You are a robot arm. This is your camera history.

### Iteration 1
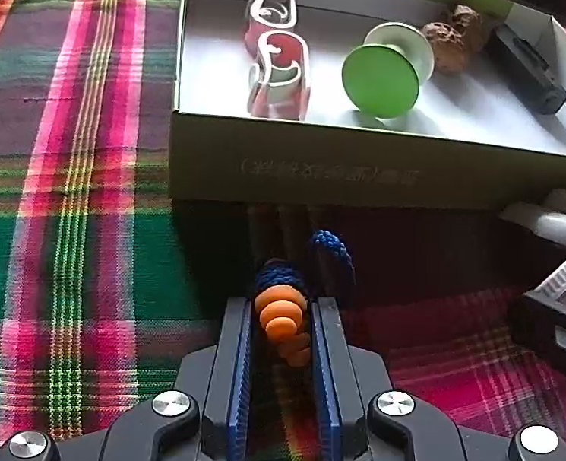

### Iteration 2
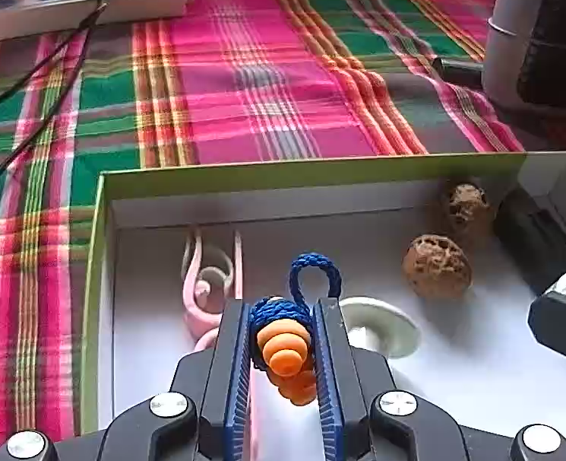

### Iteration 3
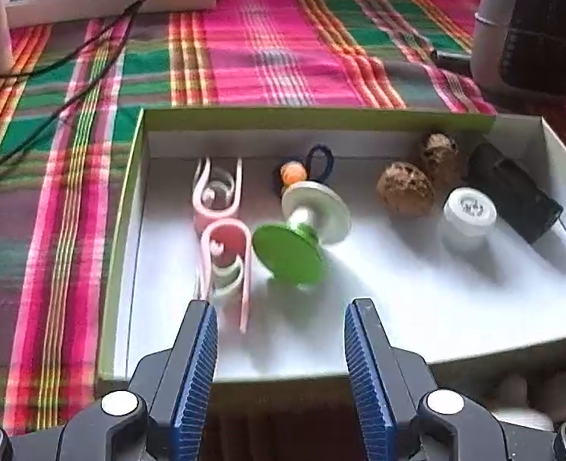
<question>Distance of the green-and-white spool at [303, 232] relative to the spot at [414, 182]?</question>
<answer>roughly 71 mm</answer>
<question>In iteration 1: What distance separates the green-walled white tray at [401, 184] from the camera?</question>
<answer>153 mm or so.</answer>
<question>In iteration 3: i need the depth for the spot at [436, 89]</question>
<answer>Somewhere near 333 mm.</answer>
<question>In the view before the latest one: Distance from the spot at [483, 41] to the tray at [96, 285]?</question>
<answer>They're about 387 mm apart.</answer>
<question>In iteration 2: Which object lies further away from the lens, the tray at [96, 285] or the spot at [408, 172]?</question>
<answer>The spot at [408, 172] is further.</answer>
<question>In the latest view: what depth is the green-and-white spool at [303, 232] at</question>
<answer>Roughly 184 mm from the viewpoint.</answer>
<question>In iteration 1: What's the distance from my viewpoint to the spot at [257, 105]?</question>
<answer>Its depth is about 166 mm.</answer>
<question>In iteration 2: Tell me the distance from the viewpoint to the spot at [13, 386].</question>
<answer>Roughly 152 mm.</answer>
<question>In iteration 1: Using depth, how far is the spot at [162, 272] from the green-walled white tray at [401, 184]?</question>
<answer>82 mm or so.</answer>
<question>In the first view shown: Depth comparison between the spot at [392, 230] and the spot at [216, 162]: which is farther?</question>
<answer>The spot at [392, 230] sits farther back.</answer>
